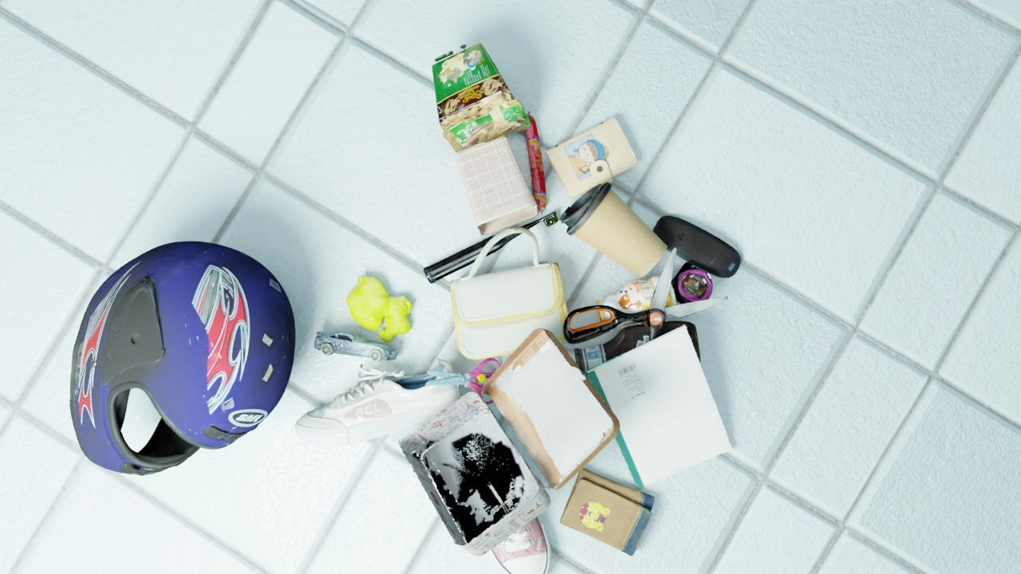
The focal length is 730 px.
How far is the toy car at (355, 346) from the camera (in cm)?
106.1
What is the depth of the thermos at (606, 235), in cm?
104.3
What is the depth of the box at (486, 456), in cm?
95.6
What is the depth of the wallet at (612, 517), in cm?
104.9
